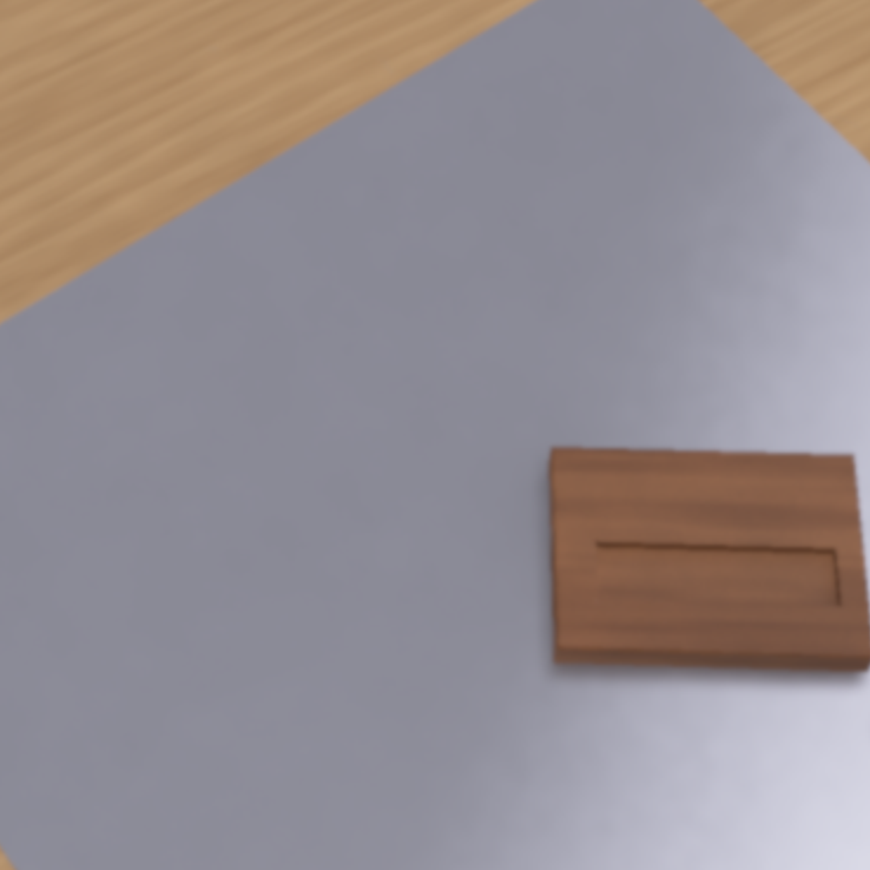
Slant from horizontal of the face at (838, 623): 0 degrees
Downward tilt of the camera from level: 62 degrees
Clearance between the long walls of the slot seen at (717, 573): 14 mm
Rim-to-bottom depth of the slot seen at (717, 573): 3 mm
